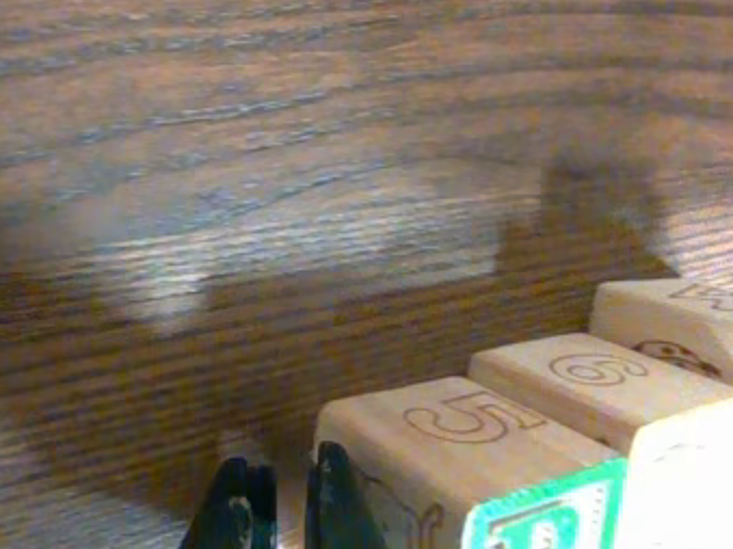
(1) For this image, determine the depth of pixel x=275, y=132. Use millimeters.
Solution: about 93 mm
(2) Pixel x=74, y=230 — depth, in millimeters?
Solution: about 79 mm
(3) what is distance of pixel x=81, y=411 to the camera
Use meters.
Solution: about 0.085 m
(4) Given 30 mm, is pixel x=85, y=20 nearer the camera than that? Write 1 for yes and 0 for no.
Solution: 0
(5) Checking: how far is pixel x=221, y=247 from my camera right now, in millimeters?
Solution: about 92 mm
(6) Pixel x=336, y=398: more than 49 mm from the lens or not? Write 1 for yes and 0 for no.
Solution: 1
